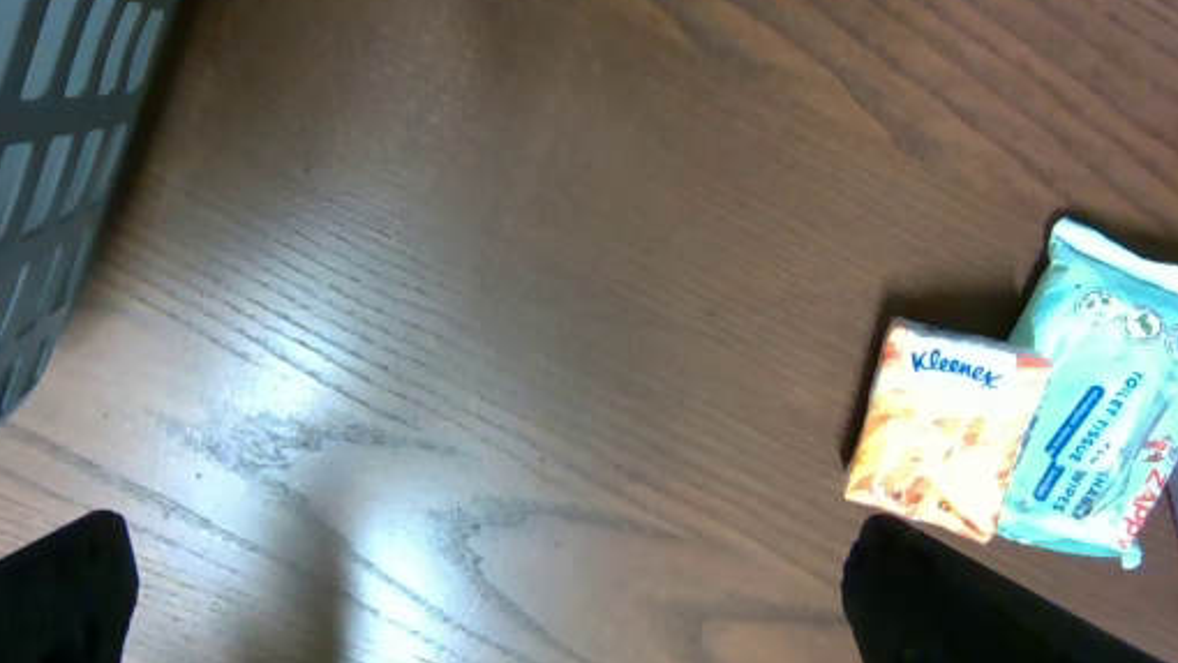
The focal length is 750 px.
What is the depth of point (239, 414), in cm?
30.5
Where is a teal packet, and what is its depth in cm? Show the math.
Location: (1119, 319)
Endpoints: (1044, 547), (1154, 265)
Size in the image = √((1154 - 1044)² + (547 - 265)²) = 303 px
Physical size ≈ 11.8 cm
Distance = focal length · physical size / size in the image = 750 · 11.8 / 303 = 29.2 cm
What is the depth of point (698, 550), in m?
0.326
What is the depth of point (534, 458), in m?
0.314
